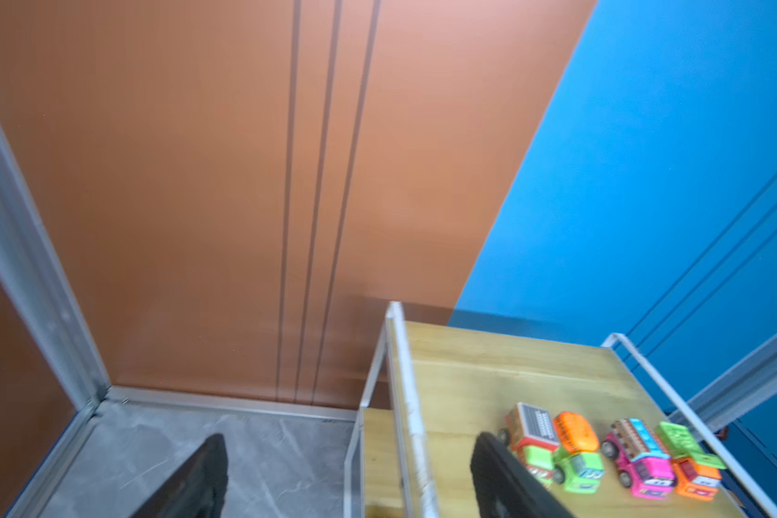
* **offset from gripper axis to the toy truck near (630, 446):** right 23.5 cm / down 15.0 cm
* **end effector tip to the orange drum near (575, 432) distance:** 24.8 cm
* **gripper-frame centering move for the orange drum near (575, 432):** right 18.1 cm / down 13.2 cm
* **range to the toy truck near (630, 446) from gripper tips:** 29.9 cm
